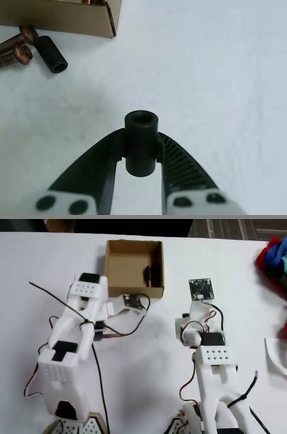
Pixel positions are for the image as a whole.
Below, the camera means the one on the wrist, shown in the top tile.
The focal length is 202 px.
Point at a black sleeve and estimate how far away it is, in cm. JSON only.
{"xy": [141, 142], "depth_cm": 12.1}
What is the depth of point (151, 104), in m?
0.208
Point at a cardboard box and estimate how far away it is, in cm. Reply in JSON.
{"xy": [58, 18], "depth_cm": 19.9}
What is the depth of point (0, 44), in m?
0.205
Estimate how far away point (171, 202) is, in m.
0.075
